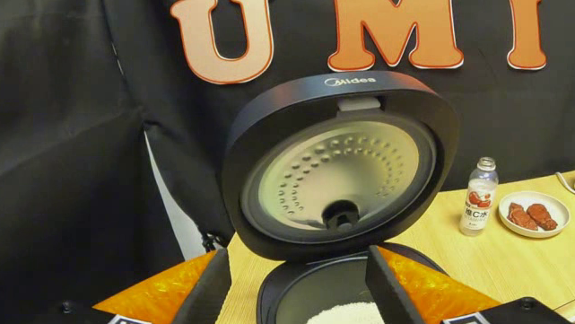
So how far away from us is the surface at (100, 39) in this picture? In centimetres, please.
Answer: 68.4 centimetres
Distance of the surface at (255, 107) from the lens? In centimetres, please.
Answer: 21.1 centimetres
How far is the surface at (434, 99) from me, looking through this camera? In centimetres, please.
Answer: 19.5 centimetres
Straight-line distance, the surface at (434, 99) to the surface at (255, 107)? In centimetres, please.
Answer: 13.9 centimetres
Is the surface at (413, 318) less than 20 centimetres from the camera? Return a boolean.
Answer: true
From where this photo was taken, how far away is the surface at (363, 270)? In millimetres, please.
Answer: 349 millimetres
